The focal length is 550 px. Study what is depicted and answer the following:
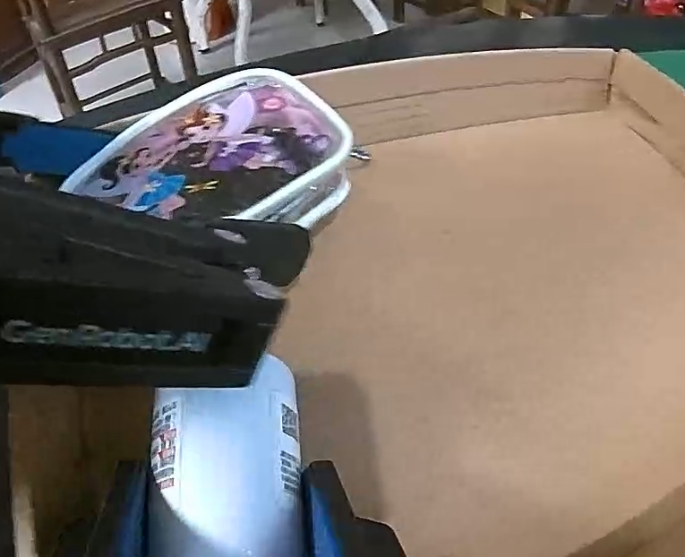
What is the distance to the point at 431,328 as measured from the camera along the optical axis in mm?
171

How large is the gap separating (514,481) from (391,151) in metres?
0.15

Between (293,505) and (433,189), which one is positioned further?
(433,189)

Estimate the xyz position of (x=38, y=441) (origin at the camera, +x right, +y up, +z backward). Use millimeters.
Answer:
(-70, -38, -111)

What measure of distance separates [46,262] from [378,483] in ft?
0.33

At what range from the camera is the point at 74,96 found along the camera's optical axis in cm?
139.8

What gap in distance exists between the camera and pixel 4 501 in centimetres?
12.5

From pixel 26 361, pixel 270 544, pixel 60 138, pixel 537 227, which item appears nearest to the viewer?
pixel 26 361

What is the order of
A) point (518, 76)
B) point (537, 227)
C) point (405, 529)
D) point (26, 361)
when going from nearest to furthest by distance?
1. point (26, 361)
2. point (405, 529)
3. point (537, 227)
4. point (518, 76)

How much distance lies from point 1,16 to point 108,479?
2.77m

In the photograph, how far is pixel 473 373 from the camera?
16.0cm

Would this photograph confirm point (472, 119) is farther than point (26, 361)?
Yes

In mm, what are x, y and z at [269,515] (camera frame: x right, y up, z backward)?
(-13, -45, -97)

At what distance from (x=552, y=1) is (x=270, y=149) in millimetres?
668

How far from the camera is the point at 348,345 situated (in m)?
0.17

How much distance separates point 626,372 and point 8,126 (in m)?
0.21

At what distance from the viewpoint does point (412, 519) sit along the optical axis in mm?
129

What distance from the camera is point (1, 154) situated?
149 mm

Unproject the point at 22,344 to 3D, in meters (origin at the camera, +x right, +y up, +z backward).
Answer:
(-0.045, -0.009, -0.068)

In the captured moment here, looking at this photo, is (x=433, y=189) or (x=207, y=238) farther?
(x=433, y=189)

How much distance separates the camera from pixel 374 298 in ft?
0.59

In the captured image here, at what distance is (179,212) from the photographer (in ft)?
0.51

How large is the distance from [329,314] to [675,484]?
12.2 cm
